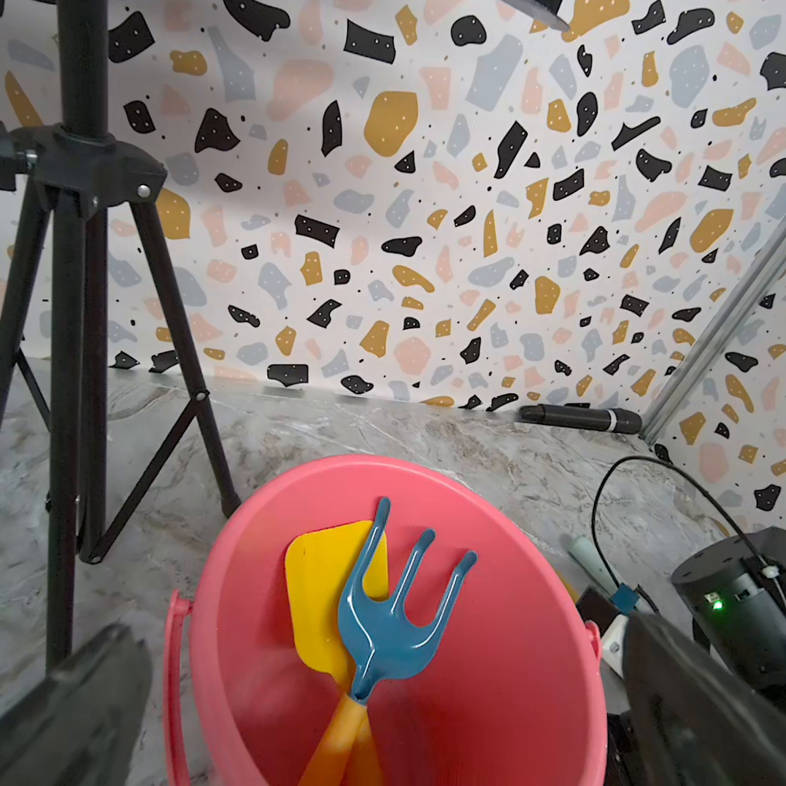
Should the gripper move right or left so that it ends up farther from the pink bucket at pixel <498, 717>?
[A] left
[B] right
A
Should the robot move its gripper left or right to get away from the yellow shovel at pixel <323, 553>?
[A] right
[B] left
A
What horizontal direction, left or right, takes the pink bucket at pixel <498, 717> to the orange handle at pixel <328, 747> in this picture?
[A] left
[B] right
A
